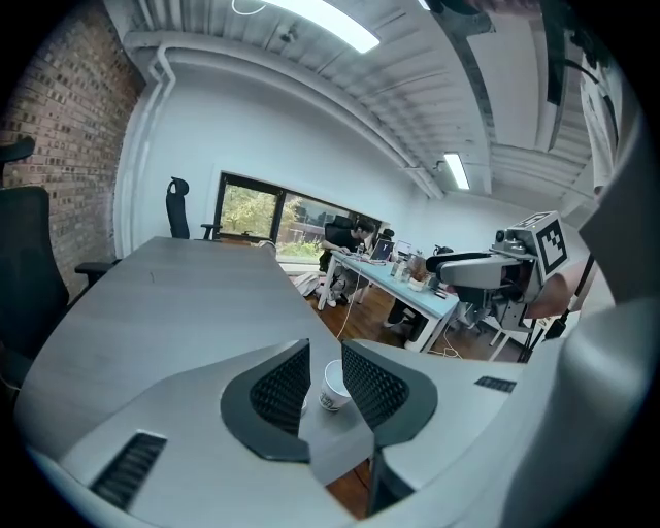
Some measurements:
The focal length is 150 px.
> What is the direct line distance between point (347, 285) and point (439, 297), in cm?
Approximately 94.9 centimetres
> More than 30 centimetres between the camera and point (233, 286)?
Yes
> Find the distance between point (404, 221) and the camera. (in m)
Approximately 3.834 metres
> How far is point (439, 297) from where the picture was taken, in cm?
Approximately 104.6 centimetres
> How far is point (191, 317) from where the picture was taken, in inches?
Approximately 12.8 inches
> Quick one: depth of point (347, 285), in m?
Approximately 1.731 metres
